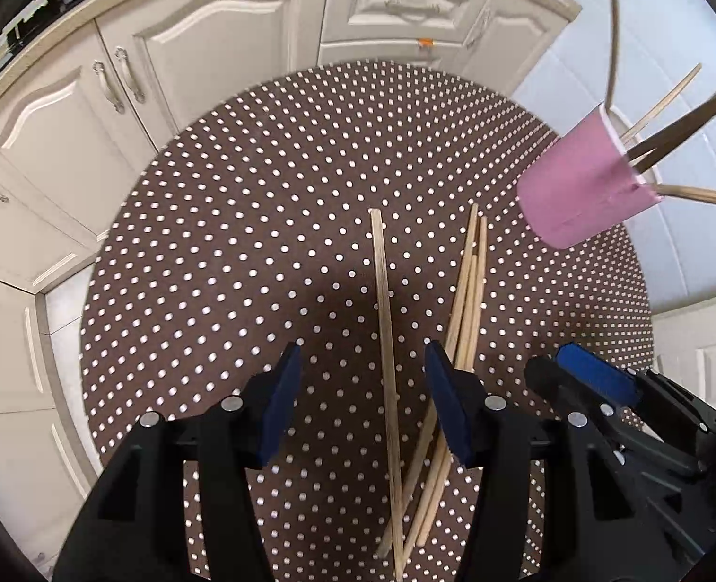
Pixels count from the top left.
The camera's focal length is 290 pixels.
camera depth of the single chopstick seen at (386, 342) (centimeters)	16.3
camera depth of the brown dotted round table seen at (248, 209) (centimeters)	16.6
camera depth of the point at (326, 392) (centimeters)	15.3
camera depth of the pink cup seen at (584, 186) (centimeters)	14.1
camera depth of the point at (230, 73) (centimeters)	41.4
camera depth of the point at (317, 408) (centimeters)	15.1
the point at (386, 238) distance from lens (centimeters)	17.8
